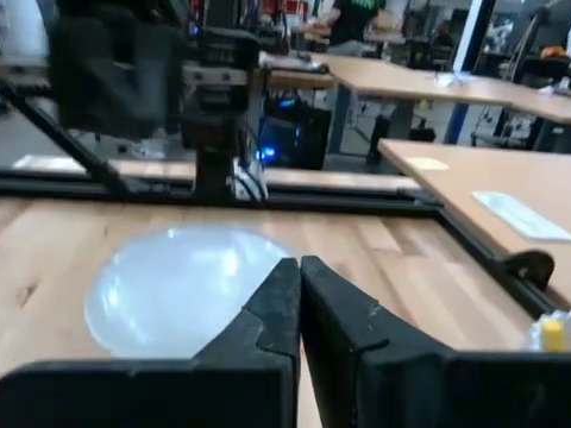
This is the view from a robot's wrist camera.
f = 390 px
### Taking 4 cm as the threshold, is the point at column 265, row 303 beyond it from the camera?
yes

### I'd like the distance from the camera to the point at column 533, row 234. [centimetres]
It's 62.1 cm away.

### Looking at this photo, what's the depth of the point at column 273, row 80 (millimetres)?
Depth: 1827 mm.

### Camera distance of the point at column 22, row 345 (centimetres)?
Roughly 31.1 cm.

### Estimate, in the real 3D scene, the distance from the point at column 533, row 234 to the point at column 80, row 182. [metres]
0.708 m

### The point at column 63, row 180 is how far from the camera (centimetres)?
Roughly 56.8 cm.

